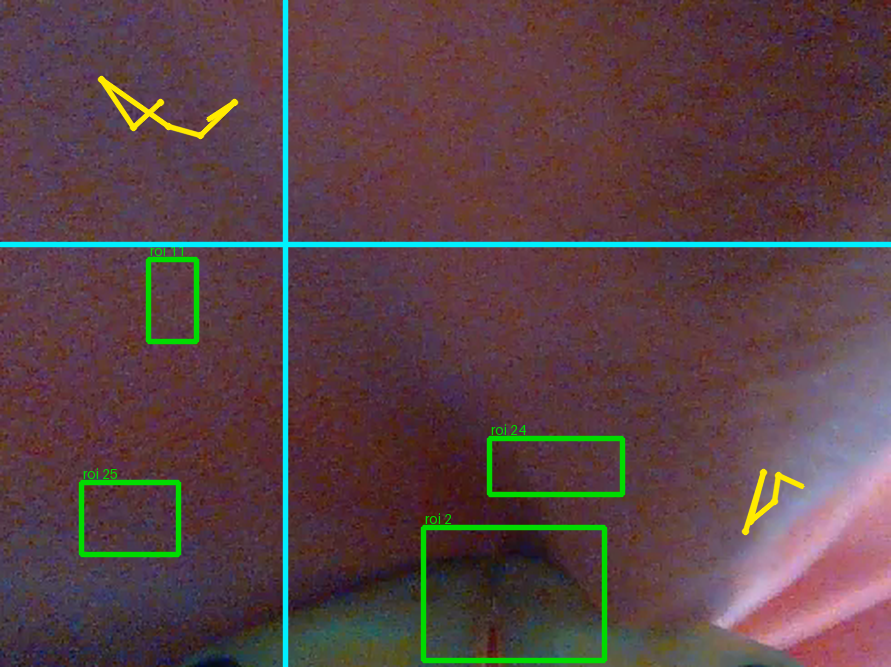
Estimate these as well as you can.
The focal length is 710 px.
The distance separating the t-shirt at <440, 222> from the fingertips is 2.1 inches.
